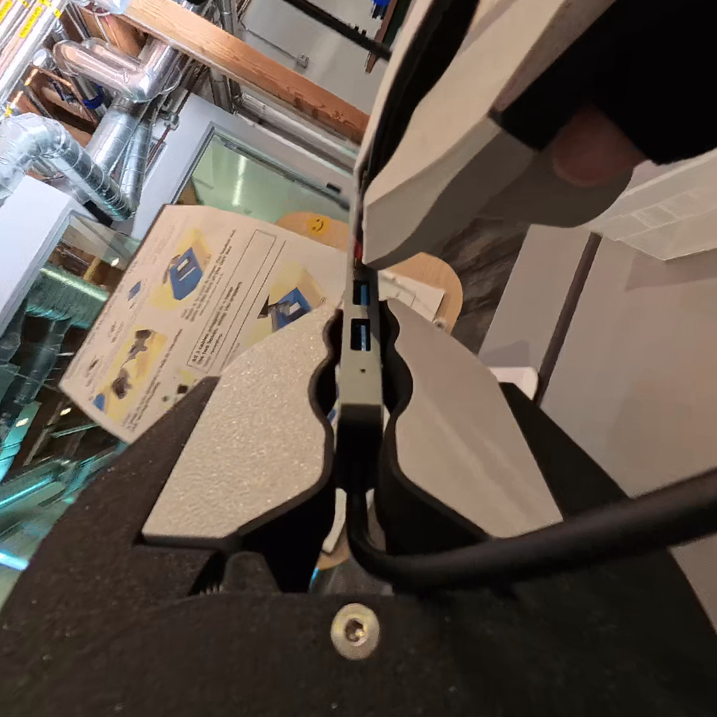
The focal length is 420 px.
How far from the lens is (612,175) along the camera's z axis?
0.093 m

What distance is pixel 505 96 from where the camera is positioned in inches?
2.84

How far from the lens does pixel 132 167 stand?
3.242m

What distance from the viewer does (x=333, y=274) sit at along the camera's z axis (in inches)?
18.19

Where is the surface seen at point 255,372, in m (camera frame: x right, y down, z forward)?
(-0.024, 0.003, 0.097)

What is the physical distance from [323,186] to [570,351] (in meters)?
4.092

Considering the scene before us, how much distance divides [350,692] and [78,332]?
557.7cm

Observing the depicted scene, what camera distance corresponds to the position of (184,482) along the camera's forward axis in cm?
7.2

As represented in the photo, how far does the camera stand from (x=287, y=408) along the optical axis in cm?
8.7

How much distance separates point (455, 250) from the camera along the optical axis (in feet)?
11.043

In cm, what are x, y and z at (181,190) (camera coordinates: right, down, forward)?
(-164.9, -158.9, 384.0)

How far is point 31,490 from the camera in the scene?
472.7 cm

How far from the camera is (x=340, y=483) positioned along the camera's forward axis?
3.71 inches

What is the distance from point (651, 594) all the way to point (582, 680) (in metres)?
0.019

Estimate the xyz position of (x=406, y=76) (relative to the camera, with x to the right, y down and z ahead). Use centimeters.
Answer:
(1.2, -7.4, 10.5)

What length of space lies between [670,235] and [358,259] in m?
0.330
